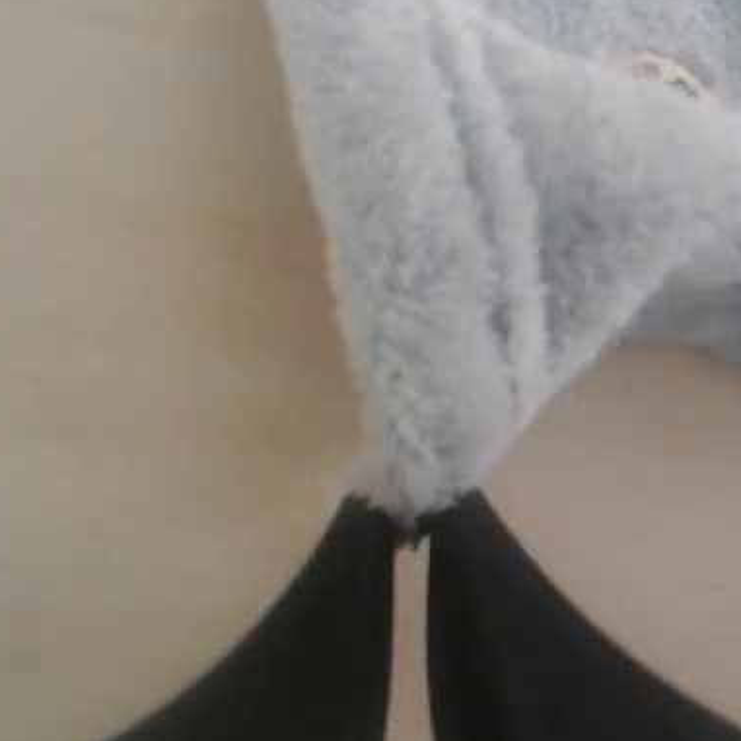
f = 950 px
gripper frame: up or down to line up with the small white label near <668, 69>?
Up.
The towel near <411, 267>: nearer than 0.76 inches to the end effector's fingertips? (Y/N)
N.
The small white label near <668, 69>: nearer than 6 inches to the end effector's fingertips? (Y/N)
Y.
